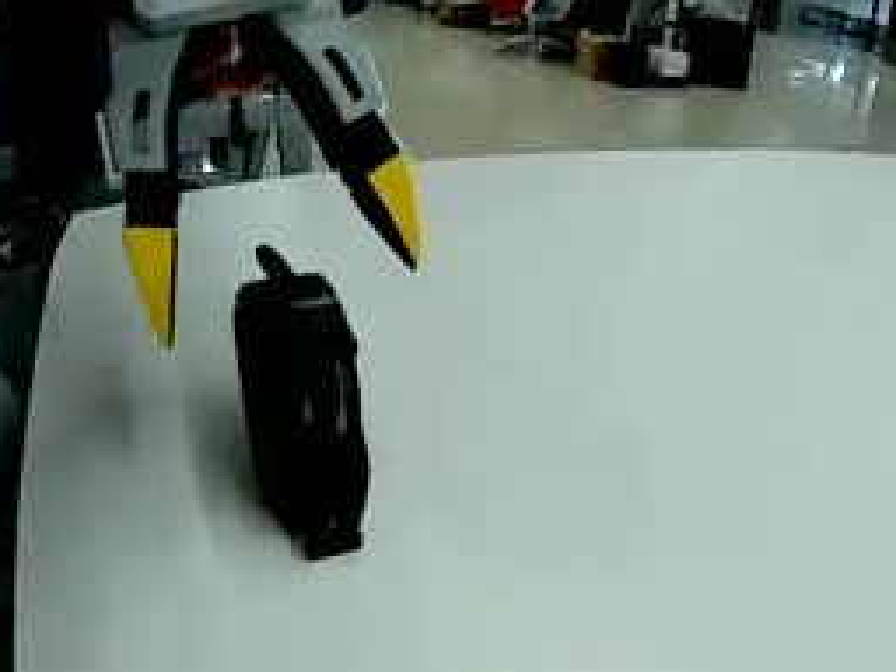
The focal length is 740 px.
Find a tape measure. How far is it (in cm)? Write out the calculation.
Location: (299, 404)
Endpoints: (286, 261), (318, 557)
Apparent size = √((318 - 286)² + (557 - 261)²) = 298 px
Physical size ≈ 12.1 cm
Distance = focal length × physical size / apparent size = 740 × 12.1 / 298 = 30.0 cm
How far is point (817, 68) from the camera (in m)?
4.782
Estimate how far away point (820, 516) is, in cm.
32.0
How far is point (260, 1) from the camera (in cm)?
25.0
